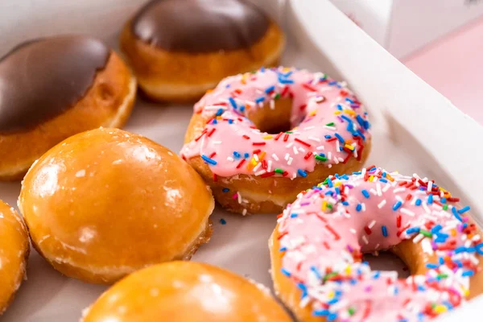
Q: i need the depth for the donut hole at pixel 273,117
Answer in millimeters.
A: Somewhere near 427 millimeters.
Q: Estimate depth: the pink frosted donut at pixel 274,136. Answer in millimeters.
A: About 388 millimeters from the camera.
Q: Please give distance of the pink frosted donut at pixel 274,136 from the glazed donut at pixel 113,206. Answer in millimeters.
A: Approximately 87 millimeters.
Q: How far away does the point at 265,217 sit from the point where this was shot? Answer in millimeters.
A: Its depth is about 396 millimeters.
